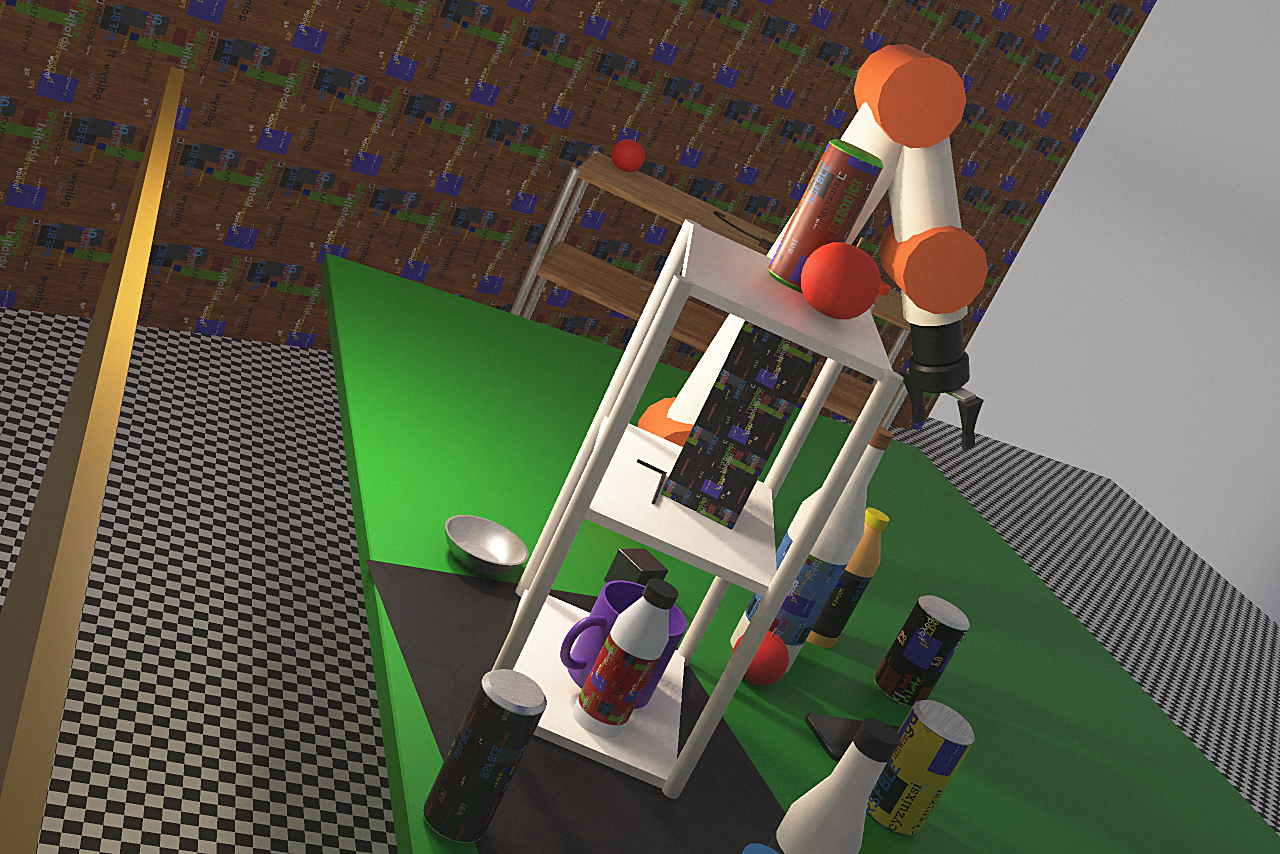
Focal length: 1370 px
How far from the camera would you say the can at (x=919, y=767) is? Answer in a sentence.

The can at (x=919, y=767) sits 132 centimetres from the camera.

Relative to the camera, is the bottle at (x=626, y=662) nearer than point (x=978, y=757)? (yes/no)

yes

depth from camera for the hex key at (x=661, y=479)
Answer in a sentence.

Looking through the camera, the hex key at (x=661, y=479) is about 128 centimetres away.

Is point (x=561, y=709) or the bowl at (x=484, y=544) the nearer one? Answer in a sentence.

From the camera's viewpoint, the closer of point (x=561, y=709) and the bowl at (x=484, y=544) is point (x=561, y=709).

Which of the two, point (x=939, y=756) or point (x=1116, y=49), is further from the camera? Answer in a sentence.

Between point (x=939, y=756) and point (x=1116, y=49), the greater distance from the camera belongs to point (x=1116, y=49).

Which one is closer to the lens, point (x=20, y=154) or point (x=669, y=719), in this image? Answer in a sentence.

Measured from the camera, the closer of point (x=20, y=154) and point (x=669, y=719) is point (x=669, y=719).

